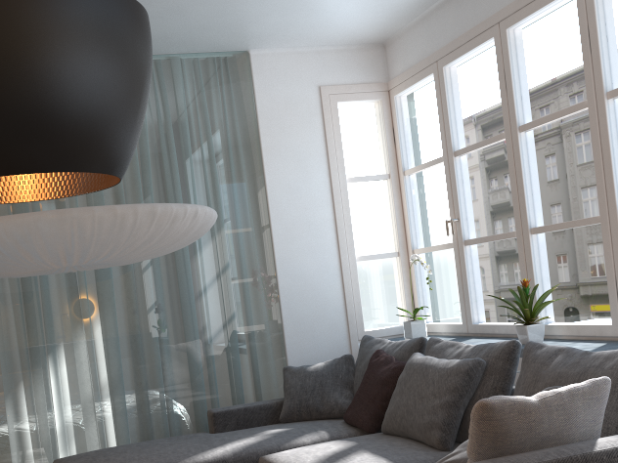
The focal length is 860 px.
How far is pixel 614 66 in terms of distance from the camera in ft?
113

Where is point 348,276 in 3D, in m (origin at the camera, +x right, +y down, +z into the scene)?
(0.26, 0.30, 5.78)

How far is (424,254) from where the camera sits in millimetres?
39766

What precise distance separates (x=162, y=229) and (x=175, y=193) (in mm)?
1797

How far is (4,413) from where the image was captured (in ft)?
16.4

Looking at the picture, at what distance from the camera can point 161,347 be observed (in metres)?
5.34

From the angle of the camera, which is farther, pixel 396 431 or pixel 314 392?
pixel 314 392

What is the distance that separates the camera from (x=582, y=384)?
2684 mm

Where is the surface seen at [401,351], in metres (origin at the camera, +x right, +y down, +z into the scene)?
(0.50, 0.65, 4.71)

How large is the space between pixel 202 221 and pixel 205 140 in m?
1.72

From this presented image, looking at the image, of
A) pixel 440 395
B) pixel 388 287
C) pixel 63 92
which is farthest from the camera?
pixel 388 287

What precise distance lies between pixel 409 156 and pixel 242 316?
35.2 metres

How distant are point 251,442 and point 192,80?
238 centimetres

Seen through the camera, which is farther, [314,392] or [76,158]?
[314,392]

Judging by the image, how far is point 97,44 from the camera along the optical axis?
43.7 inches

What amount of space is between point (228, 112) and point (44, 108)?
460 centimetres

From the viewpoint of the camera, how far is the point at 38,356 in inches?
200

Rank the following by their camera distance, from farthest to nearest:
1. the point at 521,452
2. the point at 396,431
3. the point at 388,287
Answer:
the point at 388,287 → the point at 396,431 → the point at 521,452

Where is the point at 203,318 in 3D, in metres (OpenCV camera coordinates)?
(-0.67, 0.55, 5.44)

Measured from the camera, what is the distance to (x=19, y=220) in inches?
132

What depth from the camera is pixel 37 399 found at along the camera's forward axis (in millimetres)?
5057

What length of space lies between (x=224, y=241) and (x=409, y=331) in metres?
1.31

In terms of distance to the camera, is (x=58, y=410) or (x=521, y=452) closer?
(x=521, y=452)
